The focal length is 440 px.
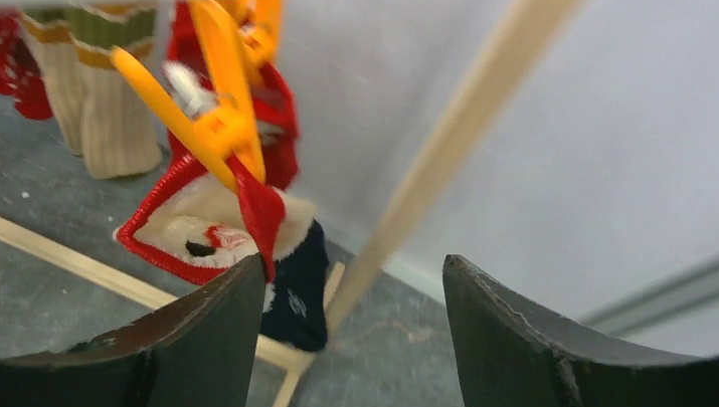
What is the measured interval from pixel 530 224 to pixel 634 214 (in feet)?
0.311

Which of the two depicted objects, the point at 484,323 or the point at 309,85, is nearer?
the point at 484,323

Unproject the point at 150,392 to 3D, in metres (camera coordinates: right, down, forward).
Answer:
(-0.032, 0.029, 0.065)

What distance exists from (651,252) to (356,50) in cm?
34.5

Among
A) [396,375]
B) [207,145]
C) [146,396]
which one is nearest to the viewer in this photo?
[146,396]

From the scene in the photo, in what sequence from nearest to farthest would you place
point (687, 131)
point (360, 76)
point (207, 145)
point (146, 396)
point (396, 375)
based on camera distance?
1. point (146, 396)
2. point (207, 145)
3. point (687, 131)
4. point (360, 76)
5. point (396, 375)

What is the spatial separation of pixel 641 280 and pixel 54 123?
0.726 meters

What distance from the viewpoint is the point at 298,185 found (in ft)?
1.866

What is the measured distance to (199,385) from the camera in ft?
0.280

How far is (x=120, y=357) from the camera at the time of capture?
6.3cm

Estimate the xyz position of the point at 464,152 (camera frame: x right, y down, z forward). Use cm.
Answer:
(3.7, -1.8, 15.3)

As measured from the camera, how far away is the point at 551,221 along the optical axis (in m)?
0.445

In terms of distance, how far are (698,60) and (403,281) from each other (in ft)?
1.287

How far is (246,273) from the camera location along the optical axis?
12.3cm

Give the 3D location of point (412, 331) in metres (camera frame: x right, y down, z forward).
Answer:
(0.068, 0.163, 0.550)

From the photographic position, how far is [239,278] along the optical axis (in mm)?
117

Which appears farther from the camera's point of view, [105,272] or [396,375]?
[396,375]

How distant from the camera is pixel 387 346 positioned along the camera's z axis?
52.9 cm

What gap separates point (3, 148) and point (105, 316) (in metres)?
0.259

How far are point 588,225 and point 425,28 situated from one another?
0.250 meters

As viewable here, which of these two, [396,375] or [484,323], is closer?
[484,323]

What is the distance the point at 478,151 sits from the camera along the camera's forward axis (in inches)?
16.58

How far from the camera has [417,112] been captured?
419 millimetres
